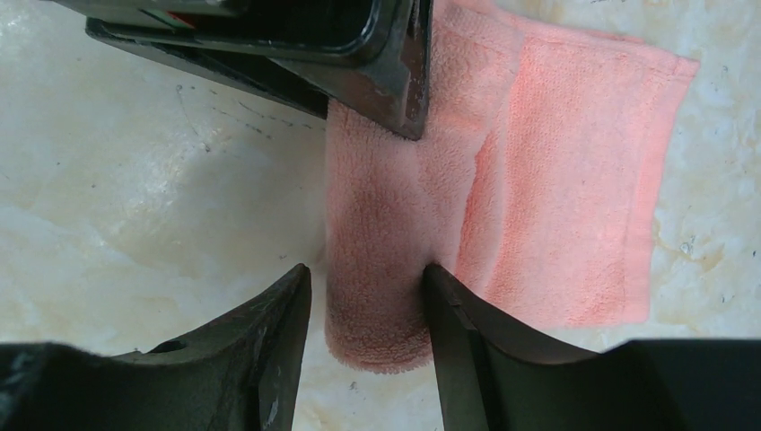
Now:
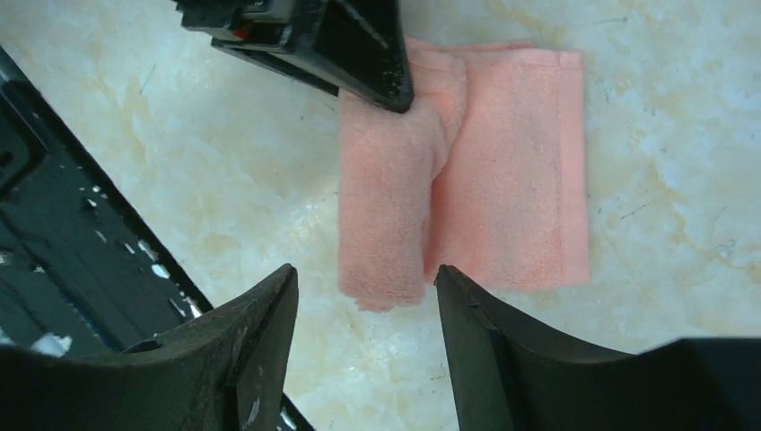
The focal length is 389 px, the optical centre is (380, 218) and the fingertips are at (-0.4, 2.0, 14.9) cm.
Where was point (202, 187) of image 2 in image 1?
[28, 288]
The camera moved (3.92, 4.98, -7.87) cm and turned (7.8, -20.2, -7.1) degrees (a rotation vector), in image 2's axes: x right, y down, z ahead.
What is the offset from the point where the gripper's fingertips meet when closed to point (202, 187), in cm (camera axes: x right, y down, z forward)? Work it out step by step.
Same point in image 1: (28, 288)
Lens distortion: small
With the camera's turn undone = (28, 288) rotated by (-7.8, 20.2, 7.1) degrees = (211, 295)
Shift in y = 295 − 187 = 108 px
Pixels from centre = 295 − 218 = 77 px
Depth = (focal length × move down − pixels from centre × move ahead) / shift = (389 × 4.98 − 77 × (-7.87)) / 108 = (1937.22 − (-605.99)) / 108 = 2543.21 / 108 = 23.5 cm
Right of the camera = (x − centre x) × depth / focal length = (202 − 380) × 23.5 / 389 = -10.8 cm
Down from the camera = (y − centre y) × depth / focal length = (187 − 218) × 23.5 / 389 = -1.9 cm
Offset = (right, down, depth) − fingertips = (-10.8, -1.9, 23.5) − (-0.4, 2.0, 14.9) = (-10.4, -3.9, 8.6) cm
Would the fingertips close on that exact spot? no
